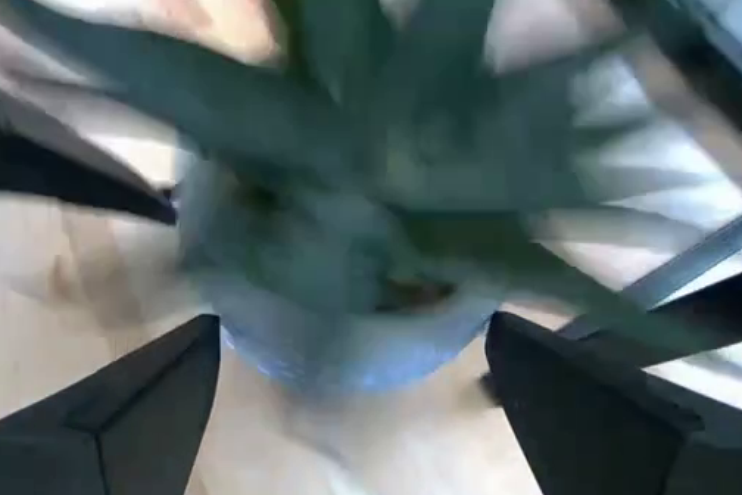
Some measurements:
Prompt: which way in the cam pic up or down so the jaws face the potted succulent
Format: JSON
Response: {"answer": "up"}

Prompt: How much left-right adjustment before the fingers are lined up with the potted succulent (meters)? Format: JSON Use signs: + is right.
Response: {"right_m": 0.007}

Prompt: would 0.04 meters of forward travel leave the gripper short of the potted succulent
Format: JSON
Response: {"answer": false}

